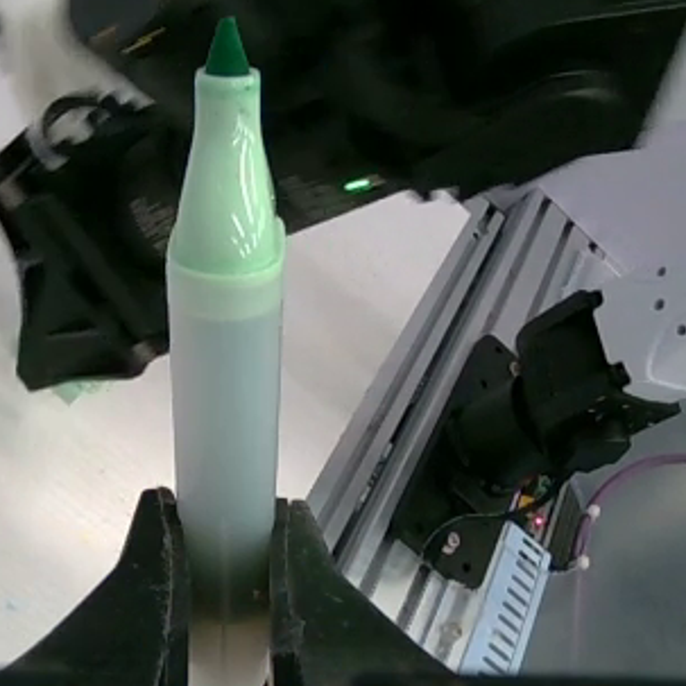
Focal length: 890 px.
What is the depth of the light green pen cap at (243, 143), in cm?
9.7
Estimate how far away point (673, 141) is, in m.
0.719
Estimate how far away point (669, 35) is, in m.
0.237
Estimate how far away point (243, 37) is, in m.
0.233
